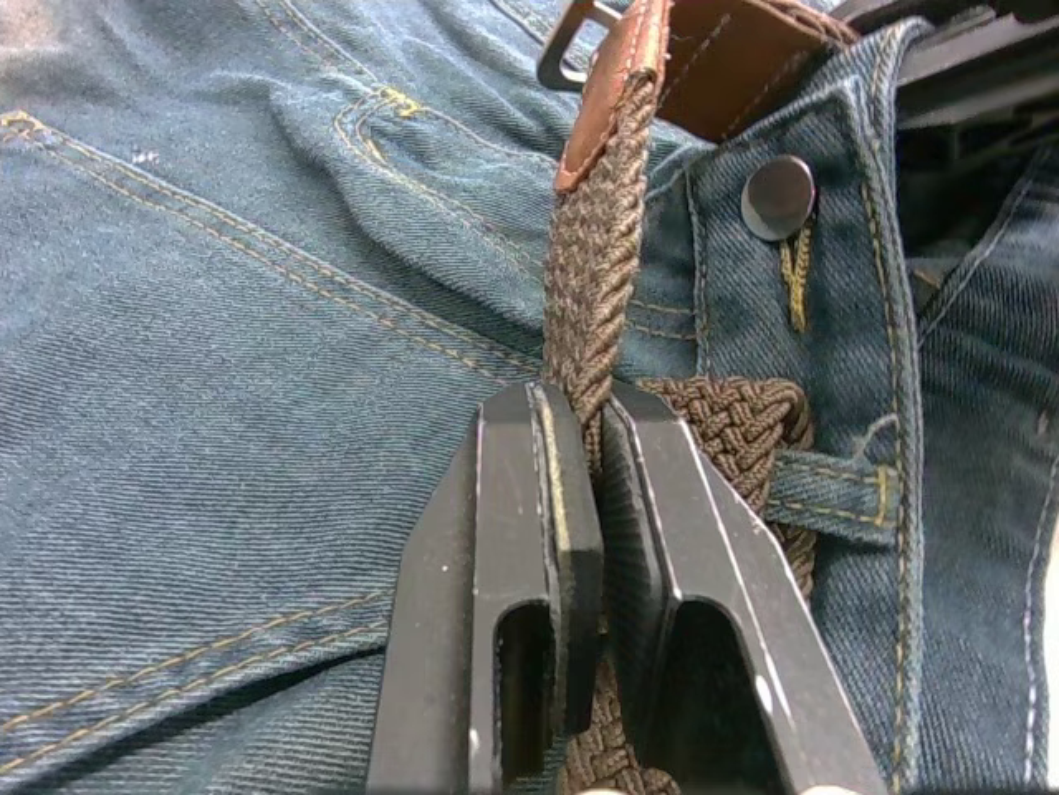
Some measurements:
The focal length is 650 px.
Question: Tell me how wide the round metal button is.
Answer: That'd be about 1.6 centimeters.

Question: what depth is the round metal button at
Answer: I'd say 12.8 centimeters.

Question: Report the depth value at the braided belt.
Answer: 9.1 centimeters.

Question: Based on this photo, what's the distance between the braided belt and the round metal button?
Answer: They're about 5.8 centimeters apart.

